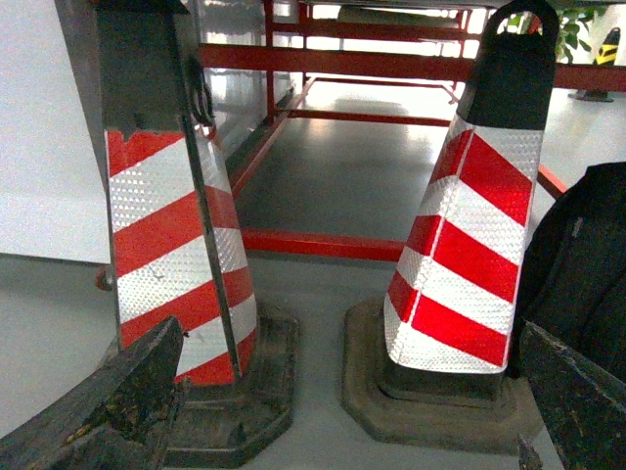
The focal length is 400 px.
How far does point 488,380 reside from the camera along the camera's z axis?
2.259 feet

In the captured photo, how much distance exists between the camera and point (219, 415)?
64.1 centimetres

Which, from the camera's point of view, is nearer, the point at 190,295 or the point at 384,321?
the point at 190,295

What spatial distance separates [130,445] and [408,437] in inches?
27.18

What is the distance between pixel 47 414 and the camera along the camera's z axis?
0.065m

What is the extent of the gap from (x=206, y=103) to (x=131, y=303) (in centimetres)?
29.9

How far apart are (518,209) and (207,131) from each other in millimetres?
448

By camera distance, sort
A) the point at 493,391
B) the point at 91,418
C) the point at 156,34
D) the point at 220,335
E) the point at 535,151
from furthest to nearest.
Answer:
the point at 493,391, the point at 220,335, the point at 535,151, the point at 156,34, the point at 91,418

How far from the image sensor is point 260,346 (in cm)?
76.9

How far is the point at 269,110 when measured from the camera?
2.164 m

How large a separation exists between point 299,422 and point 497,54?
0.659 metres

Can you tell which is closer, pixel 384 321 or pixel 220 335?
pixel 220 335

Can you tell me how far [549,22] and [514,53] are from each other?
53 mm

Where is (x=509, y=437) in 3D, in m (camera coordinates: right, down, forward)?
(0.330, 0.329, 0.662)

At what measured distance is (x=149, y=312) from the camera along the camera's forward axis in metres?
0.568

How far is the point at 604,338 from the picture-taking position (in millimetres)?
694

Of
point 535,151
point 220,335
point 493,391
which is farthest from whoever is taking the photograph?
point 493,391

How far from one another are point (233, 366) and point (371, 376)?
0.918 feet

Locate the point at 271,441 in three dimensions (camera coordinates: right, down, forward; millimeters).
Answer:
(-78, 334, 664)

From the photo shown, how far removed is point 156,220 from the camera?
0.513 m

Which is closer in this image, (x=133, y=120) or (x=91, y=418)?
(x=91, y=418)

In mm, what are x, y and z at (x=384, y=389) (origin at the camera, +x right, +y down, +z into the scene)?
(126, 267, 723)

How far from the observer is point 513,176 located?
1.767 ft
